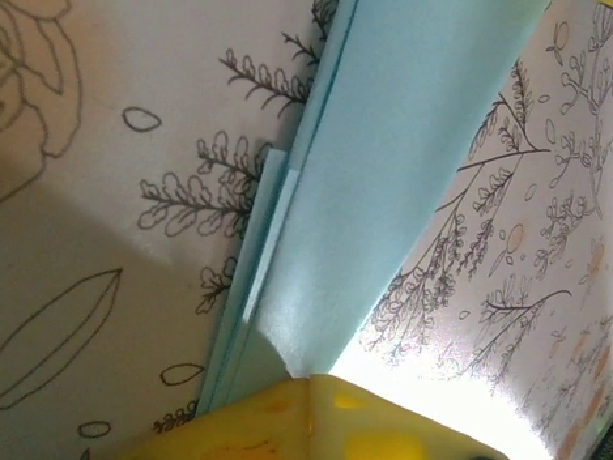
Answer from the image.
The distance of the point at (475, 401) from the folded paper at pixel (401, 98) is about 11.5 centimeters.
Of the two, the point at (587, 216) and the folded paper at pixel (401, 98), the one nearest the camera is the folded paper at pixel (401, 98).
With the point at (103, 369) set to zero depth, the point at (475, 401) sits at 9.9 centimeters.
